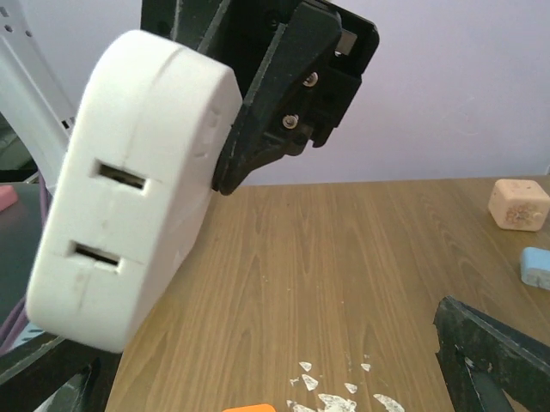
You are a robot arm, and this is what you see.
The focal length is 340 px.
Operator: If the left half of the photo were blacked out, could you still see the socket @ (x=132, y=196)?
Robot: No
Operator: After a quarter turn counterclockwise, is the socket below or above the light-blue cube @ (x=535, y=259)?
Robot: Below
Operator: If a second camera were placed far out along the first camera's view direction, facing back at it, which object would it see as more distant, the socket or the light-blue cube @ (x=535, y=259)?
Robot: The socket
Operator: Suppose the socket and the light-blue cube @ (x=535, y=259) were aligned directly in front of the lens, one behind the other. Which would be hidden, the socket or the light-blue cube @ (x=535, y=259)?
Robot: The light-blue cube
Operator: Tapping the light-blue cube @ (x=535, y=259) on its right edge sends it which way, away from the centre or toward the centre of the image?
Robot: Toward the centre
